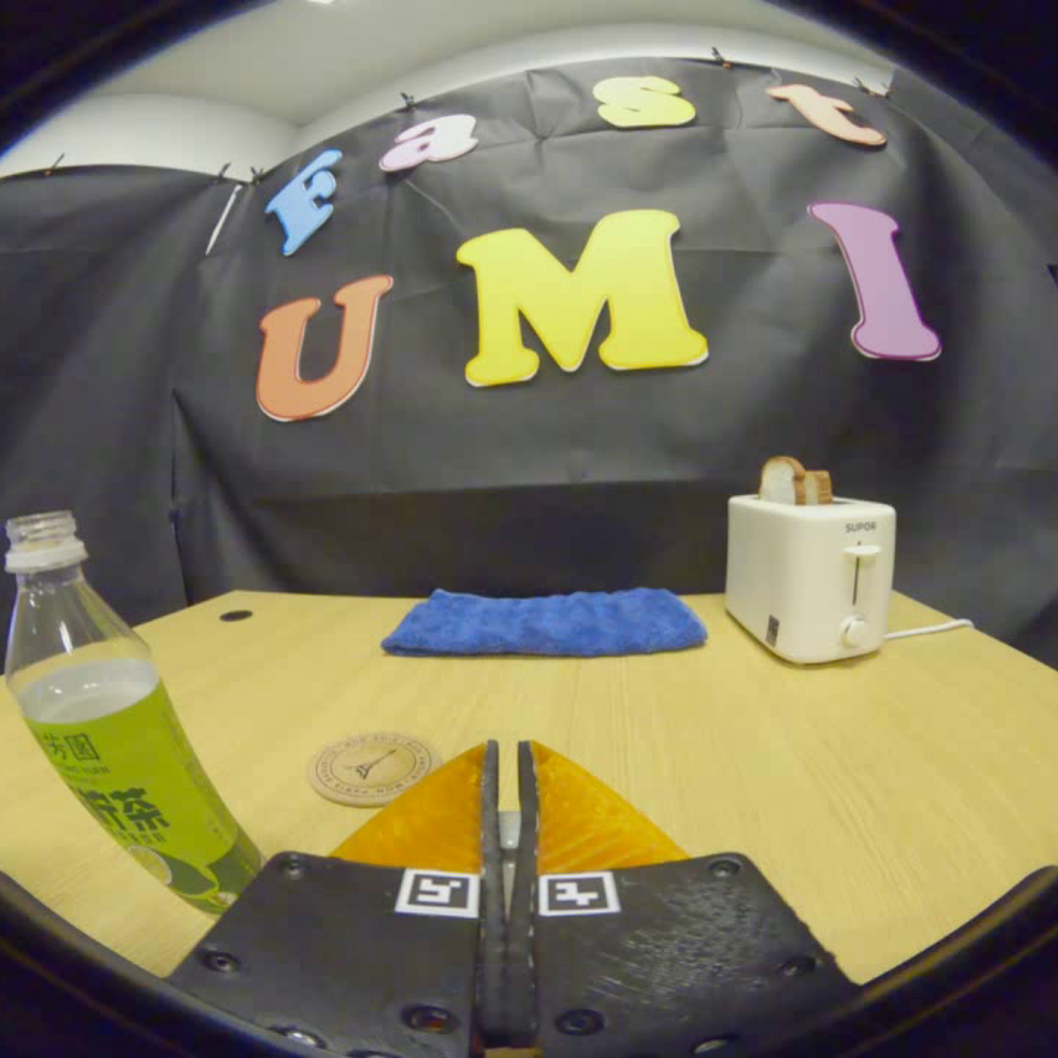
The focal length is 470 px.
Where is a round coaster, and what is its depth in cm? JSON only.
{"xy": [373, 767], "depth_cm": 26.0}
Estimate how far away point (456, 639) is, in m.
0.482
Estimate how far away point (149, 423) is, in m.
0.800
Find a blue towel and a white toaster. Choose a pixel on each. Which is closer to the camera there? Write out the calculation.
Blue towel: pixel (547, 622), depth ~ 51.7 cm
White toaster: pixel (807, 578), depth ~ 34.9 cm
Comparison: 34.9 < 51.7
Answer: white toaster
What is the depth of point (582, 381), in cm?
60.4
